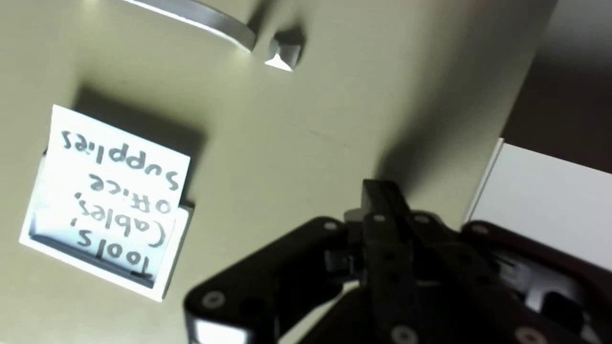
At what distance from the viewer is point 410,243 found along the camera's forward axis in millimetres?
115

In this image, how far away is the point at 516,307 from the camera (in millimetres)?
76

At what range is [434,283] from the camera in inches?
3.87

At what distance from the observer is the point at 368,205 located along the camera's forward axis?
0.145 meters

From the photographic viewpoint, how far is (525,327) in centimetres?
7.1

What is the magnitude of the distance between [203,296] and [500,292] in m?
0.072

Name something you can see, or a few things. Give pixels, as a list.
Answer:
- paper label [119,181]
- small faceted stud [283,55]
- curved metal handle [205,16]

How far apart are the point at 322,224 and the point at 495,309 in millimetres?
57

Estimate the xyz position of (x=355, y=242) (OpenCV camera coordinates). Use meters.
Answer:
(0.016, 0.024, 0.121)

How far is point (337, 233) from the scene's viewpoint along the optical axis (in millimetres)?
117

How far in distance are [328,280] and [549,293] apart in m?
0.065

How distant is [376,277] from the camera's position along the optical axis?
8.9cm

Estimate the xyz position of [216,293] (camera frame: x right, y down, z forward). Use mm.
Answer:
(-23, 30, 88)

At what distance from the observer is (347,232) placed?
123 millimetres
